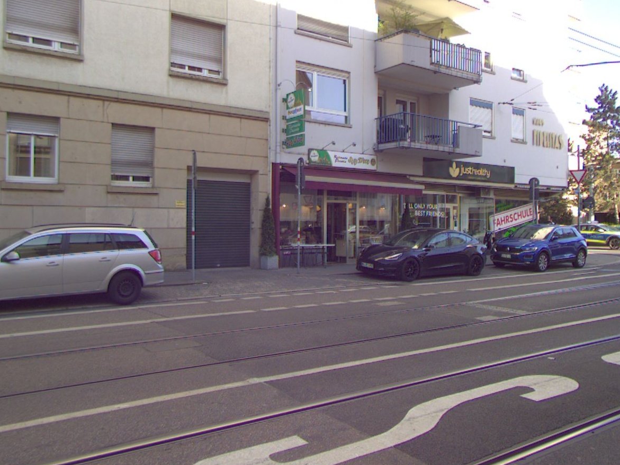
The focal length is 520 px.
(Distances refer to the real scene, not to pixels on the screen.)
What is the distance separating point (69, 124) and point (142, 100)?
6.71 ft

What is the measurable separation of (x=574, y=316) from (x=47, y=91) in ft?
40.8

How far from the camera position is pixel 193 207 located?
15488mm

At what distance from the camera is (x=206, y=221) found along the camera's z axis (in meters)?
15.7

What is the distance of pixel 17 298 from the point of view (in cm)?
991

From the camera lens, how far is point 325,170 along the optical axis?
17591mm

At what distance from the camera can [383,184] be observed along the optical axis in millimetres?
18372

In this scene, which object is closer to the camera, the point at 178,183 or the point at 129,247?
the point at 129,247

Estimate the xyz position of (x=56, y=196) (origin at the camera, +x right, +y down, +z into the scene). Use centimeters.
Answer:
(-643, -86, 1295)

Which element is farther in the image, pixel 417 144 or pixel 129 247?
pixel 417 144

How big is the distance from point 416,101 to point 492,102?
380cm

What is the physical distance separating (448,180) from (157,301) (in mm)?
15107

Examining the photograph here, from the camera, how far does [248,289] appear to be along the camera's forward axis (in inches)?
467

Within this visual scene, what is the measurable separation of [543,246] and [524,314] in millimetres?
11147

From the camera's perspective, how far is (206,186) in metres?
15.7

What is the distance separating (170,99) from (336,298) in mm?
7838

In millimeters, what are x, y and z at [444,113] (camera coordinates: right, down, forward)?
(5515, -4710, 21518)

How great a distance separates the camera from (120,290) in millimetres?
10235

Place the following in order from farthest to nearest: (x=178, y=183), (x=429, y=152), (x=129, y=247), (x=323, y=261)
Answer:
1. (x=429, y=152)
2. (x=323, y=261)
3. (x=178, y=183)
4. (x=129, y=247)

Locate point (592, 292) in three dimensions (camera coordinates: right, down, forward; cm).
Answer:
(582, 118, 1102)

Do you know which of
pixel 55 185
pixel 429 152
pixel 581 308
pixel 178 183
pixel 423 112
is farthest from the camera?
pixel 423 112

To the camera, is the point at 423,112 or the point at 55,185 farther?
the point at 423,112

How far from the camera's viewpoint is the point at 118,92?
13.7 metres
